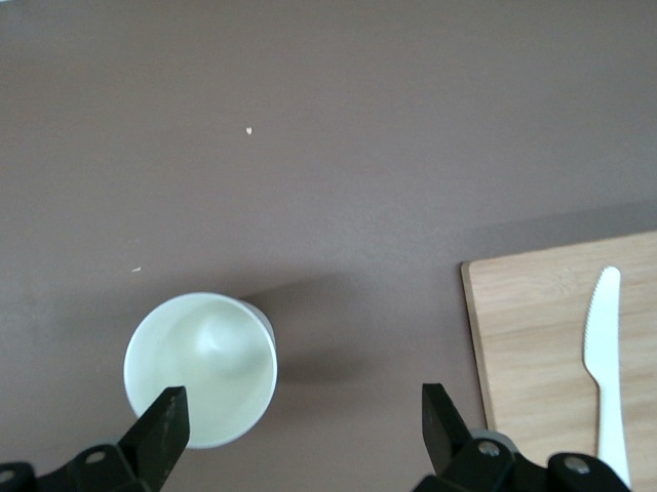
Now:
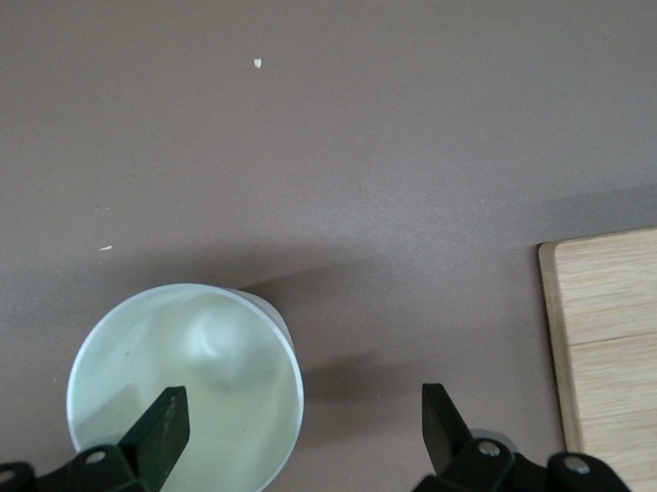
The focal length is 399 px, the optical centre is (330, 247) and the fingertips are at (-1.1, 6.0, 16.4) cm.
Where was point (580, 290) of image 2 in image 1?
[488, 296]
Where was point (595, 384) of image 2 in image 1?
[501, 366]
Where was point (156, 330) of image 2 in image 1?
[178, 328]
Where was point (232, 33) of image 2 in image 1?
[229, 108]
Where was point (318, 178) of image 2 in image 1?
[295, 215]
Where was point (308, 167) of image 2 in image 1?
[287, 207]
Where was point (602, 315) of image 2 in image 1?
[505, 314]
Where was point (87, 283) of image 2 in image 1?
[122, 296]
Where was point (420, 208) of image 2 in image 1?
[371, 236]
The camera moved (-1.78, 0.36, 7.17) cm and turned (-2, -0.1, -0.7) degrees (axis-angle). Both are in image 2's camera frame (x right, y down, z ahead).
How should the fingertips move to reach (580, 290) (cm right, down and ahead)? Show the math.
Same point in image 1: (488, 296)
Lens distortion: small
With the camera's turn undone = (488, 296) rotated by (2, 0.1, 0.7) degrees = (488, 284)
Disparity in x = 488 - 580 = -92 px
Pixels from centre = 488 - 330 = 158 px
Depth = (focal length × move right - pixels from centre × move ahead) / disparity = (399 × (-1.78) - 158 × 7.17) / (-92) = (-710.22 - 1132.86) / (-92) = -1843.08 / (-92) = 20.0 cm
Right of the camera ≈ 12.7 cm
Down from the camera ≈ 2.2 cm
From the fingertips = (right, down, depth) - fingertips = (12.7, 2.2, 20.0) - (-1.1, 6.0, 16.4) = (13.8, -3.8, 3.6) cm
Between the fingers? no
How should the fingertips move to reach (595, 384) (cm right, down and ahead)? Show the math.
Same point in image 1: (501, 366)
Lens distortion: small
With the camera's turn undone = (501, 366) rotated by (2, 0.1, 0.7) degrees = (499, 353)
Disparity in x = 499 - 595 = -96 px
Pixels from centre = 499 - 330 = 169 px
Depth = (focal length × move right - pixels from centre × move ahead) / disparity = (399 × (-1.78) - 169 × 7.17) / (-96) = (-710.22 - 1211.73) / (-96) = -1921.95 / (-96) = 20.0 cm
Right of the camera ≈ 13.5 cm
Down from the camera ≈ 7.0 cm
From the fingertips = (right, down, depth) - fingertips = (13.5, 7.0, 20.0) - (-1.1, 6.0, 16.4) = (14.6, 1.0, 3.6) cm
Between the fingers? no
